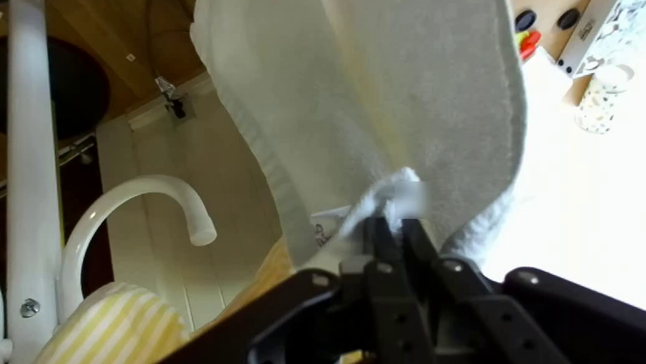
distance from camera to the spot at (552,75)? A rough figure will do. approx. 77 cm
how far is the curved hook at (141,190) from the spot at (50,321) in real life
A rough figure will do. Answer missing if you can't see it. approx. 11 cm
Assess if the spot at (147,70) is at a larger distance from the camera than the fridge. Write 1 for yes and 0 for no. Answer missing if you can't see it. missing
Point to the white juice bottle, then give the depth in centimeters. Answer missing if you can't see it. missing
